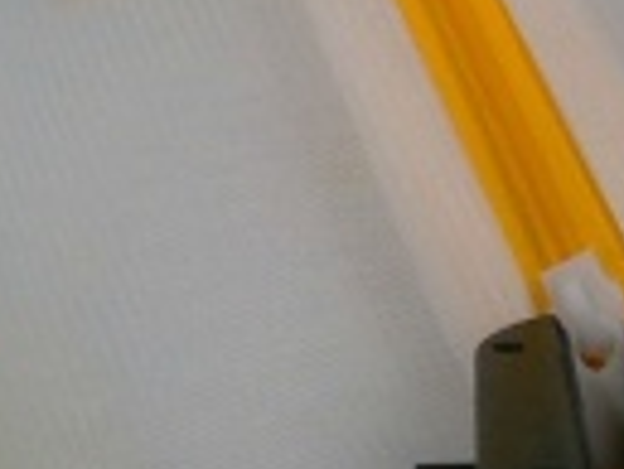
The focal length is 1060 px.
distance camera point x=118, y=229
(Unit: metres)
0.147
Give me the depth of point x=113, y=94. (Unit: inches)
6.0
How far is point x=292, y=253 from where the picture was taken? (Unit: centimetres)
14.3
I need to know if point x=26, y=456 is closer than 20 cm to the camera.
yes
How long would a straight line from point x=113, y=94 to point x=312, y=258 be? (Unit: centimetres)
3.5
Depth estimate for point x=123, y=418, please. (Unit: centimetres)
14.0
